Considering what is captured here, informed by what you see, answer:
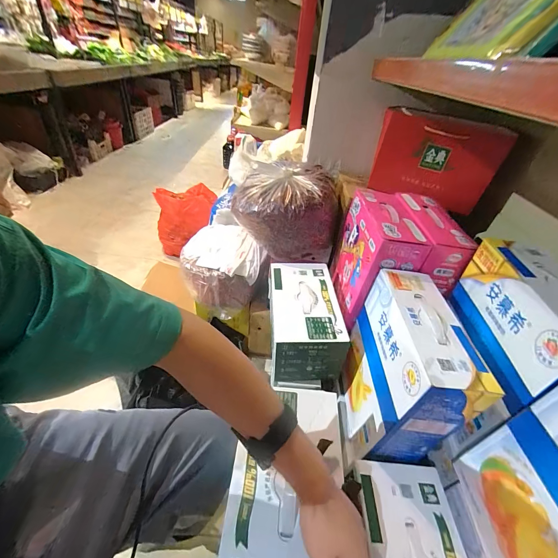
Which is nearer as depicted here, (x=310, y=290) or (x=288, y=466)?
(x=288, y=466)

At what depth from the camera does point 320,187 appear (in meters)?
0.79

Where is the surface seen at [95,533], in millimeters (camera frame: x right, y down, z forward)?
(-236, 326, 354)

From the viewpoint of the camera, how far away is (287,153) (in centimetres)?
144.5

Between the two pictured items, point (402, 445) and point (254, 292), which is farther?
point (254, 292)

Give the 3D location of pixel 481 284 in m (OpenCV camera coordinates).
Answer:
(0.376, 0.009, 0.511)

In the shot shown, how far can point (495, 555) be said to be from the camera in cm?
39.8

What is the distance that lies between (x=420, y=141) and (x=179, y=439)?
875mm

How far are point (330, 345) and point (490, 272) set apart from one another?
32.2 cm

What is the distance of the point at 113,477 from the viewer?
391 millimetres

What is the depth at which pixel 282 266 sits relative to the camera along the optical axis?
2.523 ft

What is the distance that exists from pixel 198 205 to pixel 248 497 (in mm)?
1427

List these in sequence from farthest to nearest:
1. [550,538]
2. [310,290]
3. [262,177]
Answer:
[262,177], [310,290], [550,538]

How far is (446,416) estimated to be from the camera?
416mm

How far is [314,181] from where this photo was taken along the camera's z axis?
80.6cm

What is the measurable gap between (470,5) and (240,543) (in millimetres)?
1050

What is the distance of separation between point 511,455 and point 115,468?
0.56 m

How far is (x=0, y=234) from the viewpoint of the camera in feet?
0.63

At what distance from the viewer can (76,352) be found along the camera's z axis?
0.24 m

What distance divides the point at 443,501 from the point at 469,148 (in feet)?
2.58

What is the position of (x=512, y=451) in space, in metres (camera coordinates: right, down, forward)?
(0.329, 0.242, 0.388)

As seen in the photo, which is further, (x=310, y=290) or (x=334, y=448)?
(x=310, y=290)

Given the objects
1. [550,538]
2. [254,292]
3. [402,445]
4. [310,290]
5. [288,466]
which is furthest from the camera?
[254,292]
